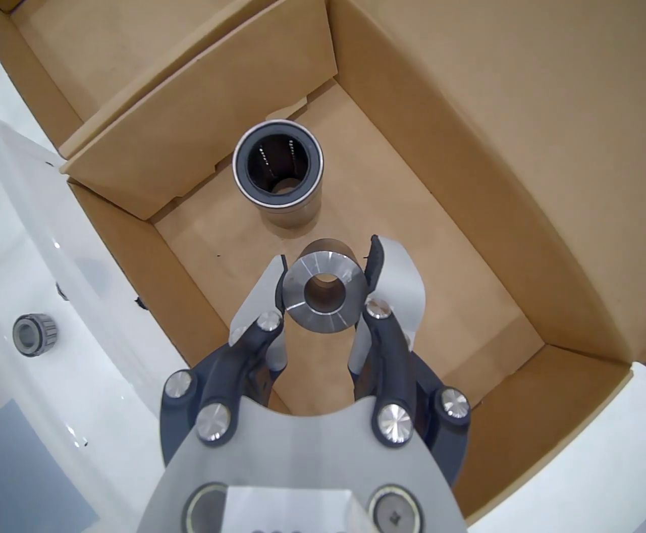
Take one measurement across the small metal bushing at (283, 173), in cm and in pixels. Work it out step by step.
True span ≈ 4.8 cm
Opposite edges: (233, 170), (321, 176)
Apparent span = sqrt((321 - 233)^2 + (176 - 170)^2) = 88 px
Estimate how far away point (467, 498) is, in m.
0.132
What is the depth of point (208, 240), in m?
0.200
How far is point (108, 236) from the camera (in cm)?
14.3
